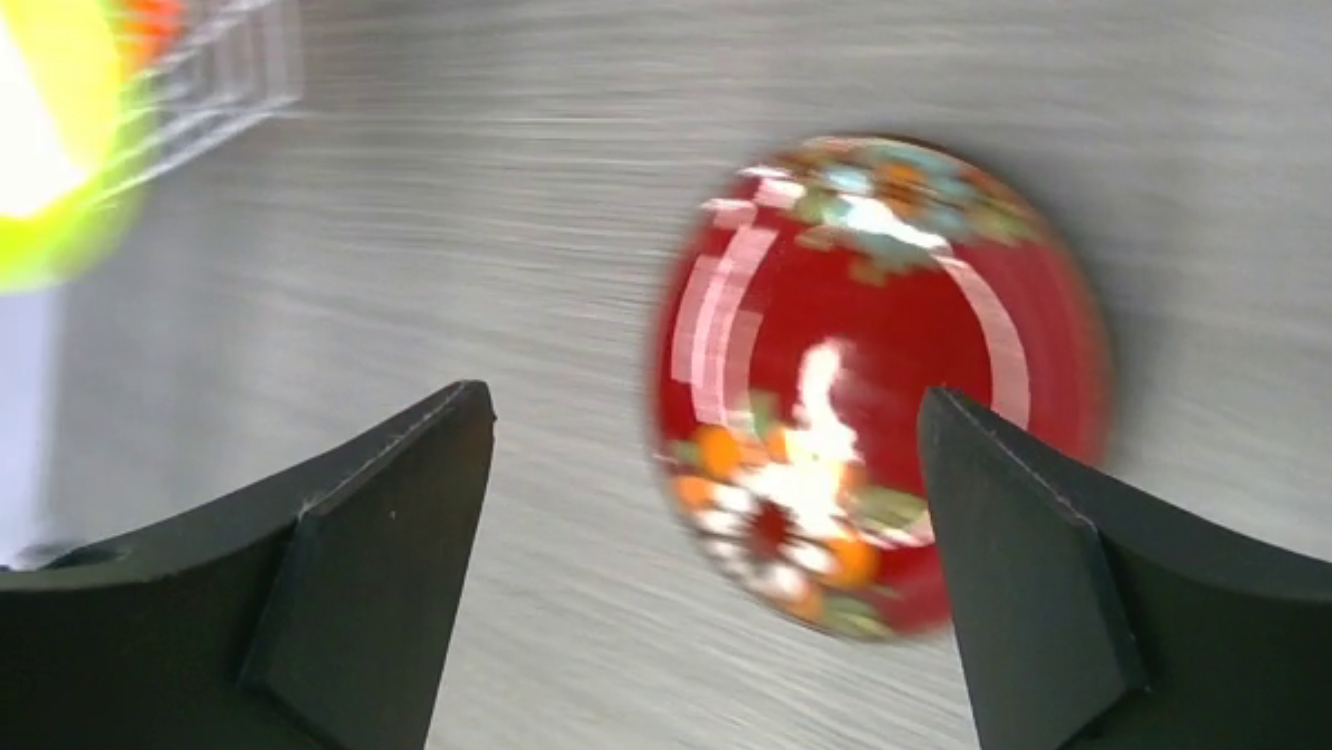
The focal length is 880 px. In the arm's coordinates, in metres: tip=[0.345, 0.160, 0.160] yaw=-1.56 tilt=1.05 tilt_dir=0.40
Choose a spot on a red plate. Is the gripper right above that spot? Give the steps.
Red plate: pixel (864, 273)
Spot straight below the gripper: (972, 377)
Gap right in the image ≈ -0.032 m
Gap up in the image ≈ 0.033 m
Image right, in the arm's axes = (cos(yaw), sin(yaw)) = (cos(-1.56), sin(-1.56)) = (0.011, -1.000)
Image up, in the arm's axes = (-sin(yaw), cos(yaw)) = (1.000, 0.011)
Move = gap right × image right + gap up × image up = -0.032 × (0.011, -1.000) + 0.033 × (1.000, 0.011) = (0.033, 0.032) m
New position = tip + move = (0.345, 0.160) + (0.033, 0.032) = (0.378, 0.192) m
Length of the move = √(0.033² + 0.032²) = 0.046 m
Lined up (within 0.02 m)? 0.046 ≥ 0.02, so no
